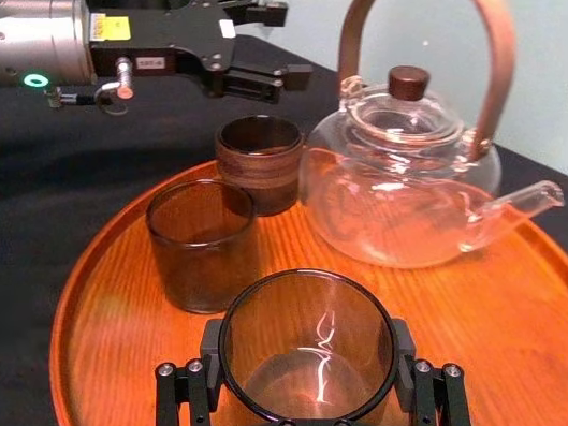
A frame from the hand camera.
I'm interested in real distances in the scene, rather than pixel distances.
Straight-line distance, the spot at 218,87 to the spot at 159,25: 6.2 centimeters.
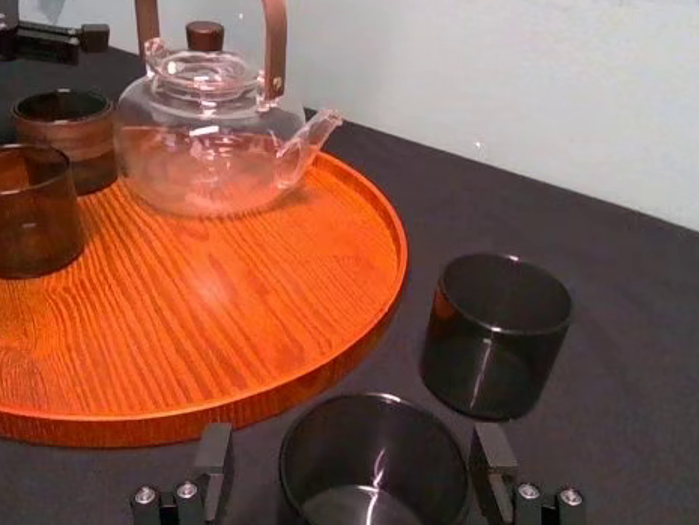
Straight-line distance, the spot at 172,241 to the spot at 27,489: 19.2 centimeters.
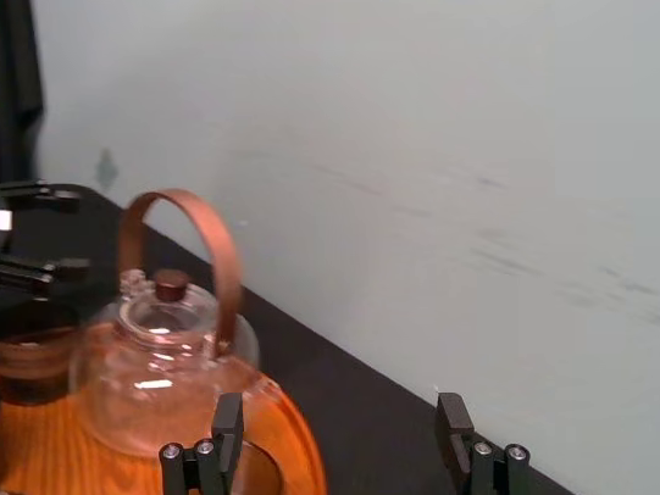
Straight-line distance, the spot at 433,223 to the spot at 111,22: 60.6 centimeters.
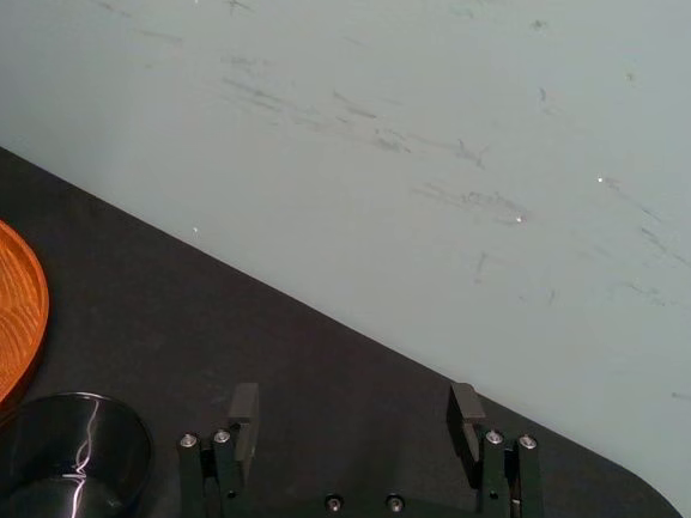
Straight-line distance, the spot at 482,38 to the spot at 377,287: 22.3 centimeters.
